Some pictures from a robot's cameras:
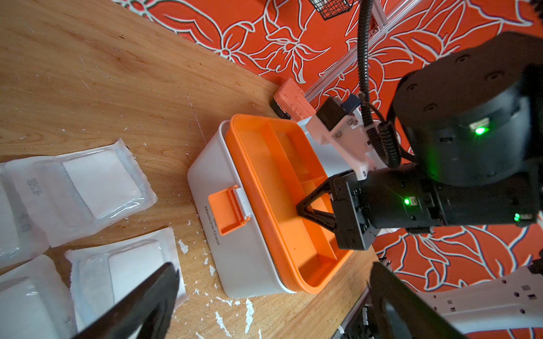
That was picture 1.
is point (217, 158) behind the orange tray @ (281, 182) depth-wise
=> No.
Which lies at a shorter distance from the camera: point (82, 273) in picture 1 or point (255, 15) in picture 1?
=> Point (82, 273) in picture 1.
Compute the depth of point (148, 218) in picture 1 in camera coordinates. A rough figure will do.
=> 25 centimeters.
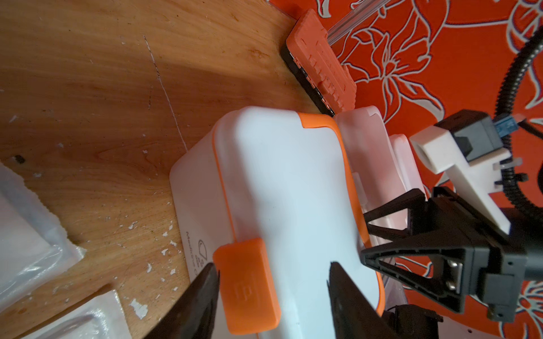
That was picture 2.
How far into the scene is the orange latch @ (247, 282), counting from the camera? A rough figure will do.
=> 10 centimeters.
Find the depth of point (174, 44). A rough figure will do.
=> 27 centimeters.
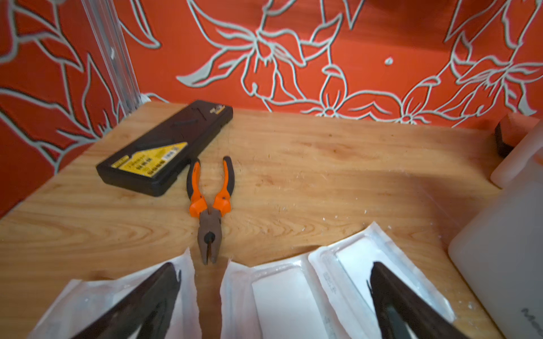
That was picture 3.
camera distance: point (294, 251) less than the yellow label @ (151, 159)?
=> Yes.
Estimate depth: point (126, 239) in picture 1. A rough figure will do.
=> 23 centimeters.
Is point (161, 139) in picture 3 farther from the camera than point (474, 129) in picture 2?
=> Yes.
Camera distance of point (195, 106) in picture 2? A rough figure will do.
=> 27 centimeters.
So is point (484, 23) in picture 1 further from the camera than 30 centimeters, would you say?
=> Yes.
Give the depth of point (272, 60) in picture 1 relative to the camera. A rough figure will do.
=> 69 centimeters.
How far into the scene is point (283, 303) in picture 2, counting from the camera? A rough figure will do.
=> 11 centimeters.
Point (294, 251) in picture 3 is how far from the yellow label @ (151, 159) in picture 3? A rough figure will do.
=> 22 centimeters.
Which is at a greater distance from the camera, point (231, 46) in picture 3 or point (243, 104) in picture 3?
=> Point (243, 104) in picture 3.
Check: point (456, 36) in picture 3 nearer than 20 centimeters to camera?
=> No.
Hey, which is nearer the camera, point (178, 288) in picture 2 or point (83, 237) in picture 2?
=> Point (83, 237) in picture 2.
